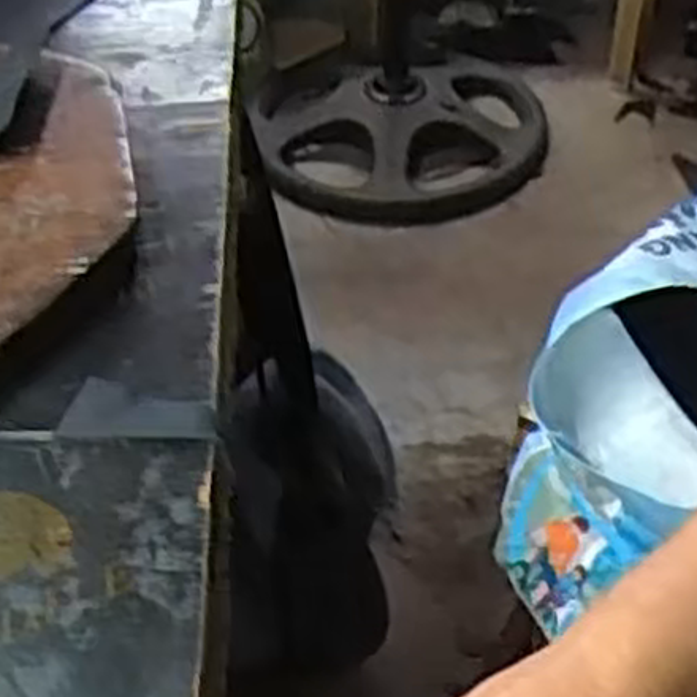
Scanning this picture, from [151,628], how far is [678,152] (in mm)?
1649

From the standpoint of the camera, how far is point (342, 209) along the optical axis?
5.841 feet

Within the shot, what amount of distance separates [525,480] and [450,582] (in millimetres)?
668

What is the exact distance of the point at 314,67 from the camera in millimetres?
2040

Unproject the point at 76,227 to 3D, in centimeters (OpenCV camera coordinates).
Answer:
(-12.0, -5.3, 52.9)

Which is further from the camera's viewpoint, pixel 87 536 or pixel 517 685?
pixel 87 536

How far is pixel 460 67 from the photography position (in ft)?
6.526

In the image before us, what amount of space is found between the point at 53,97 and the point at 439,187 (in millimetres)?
1266

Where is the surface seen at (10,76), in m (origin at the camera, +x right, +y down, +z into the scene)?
(-0.171, -0.136, 0.611)

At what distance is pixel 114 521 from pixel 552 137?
1.578m

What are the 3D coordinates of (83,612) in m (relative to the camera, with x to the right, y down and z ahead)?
(-0.089, 0.089, 0.394)

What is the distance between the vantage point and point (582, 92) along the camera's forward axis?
1997 mm

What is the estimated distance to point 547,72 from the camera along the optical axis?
6.695ft

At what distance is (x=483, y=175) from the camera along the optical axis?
6.087 feet

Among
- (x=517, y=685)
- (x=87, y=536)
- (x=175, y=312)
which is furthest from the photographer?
(x=175, y=312)

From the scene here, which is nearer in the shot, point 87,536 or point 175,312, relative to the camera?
point 87,536

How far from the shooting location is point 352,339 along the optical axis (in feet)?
5.248

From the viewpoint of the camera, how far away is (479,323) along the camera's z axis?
5.367ft

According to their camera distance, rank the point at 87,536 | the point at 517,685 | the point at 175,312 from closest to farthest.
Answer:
the point at 517,685
the point at 87,536
the point at 175,312

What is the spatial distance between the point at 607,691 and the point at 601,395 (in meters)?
0.321

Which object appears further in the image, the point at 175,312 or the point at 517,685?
the point at 175,312

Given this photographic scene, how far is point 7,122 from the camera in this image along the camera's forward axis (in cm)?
57.9

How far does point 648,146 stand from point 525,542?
1.363 meters
